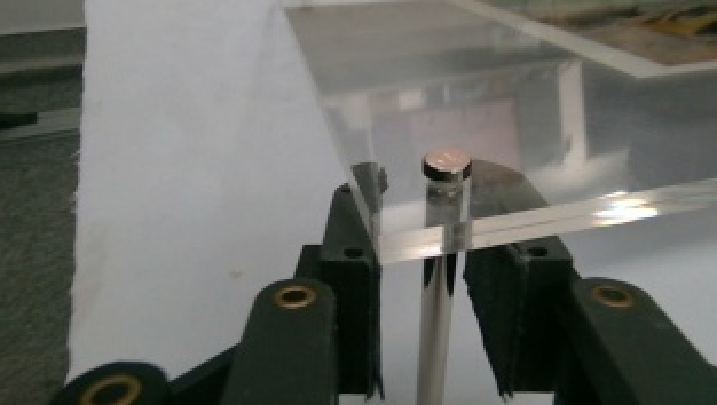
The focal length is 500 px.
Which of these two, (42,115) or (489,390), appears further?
(42,115)

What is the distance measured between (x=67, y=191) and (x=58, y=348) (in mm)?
366

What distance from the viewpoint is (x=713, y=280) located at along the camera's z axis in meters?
0.16

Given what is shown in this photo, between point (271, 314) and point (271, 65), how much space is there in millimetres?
190

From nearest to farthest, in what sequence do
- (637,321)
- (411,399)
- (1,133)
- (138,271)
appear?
1. (637,321)
2. (411,399)
3. (138,271)
4. (1,133)

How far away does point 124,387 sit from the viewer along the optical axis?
5.9 cm

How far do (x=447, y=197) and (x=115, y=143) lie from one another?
15.4cm

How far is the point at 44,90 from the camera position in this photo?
4.084 feet

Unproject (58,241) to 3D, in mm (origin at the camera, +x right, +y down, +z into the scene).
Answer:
(-557, 72, 940)

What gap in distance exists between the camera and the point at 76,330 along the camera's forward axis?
0.463ft

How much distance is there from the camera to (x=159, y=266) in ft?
0.52

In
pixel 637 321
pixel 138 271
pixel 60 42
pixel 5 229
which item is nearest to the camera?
pixel 637 321

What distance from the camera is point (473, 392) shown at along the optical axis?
134 mm

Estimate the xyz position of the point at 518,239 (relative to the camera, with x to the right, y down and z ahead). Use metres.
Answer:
(0.026, 0.006, 0.079)

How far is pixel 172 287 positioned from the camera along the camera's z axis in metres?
0.15

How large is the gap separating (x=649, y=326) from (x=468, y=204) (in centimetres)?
3.5

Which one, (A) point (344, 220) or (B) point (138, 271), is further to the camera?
(B) point (138, 271)

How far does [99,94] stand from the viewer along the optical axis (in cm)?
21.5

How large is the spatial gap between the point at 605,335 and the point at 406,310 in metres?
0.09

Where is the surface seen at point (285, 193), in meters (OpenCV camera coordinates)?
(-0.026, -0.003, 0.181)

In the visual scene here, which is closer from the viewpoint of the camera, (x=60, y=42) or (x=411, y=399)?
(x=411, y=399)

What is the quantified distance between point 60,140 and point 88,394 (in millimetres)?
1259

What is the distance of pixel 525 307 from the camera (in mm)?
76
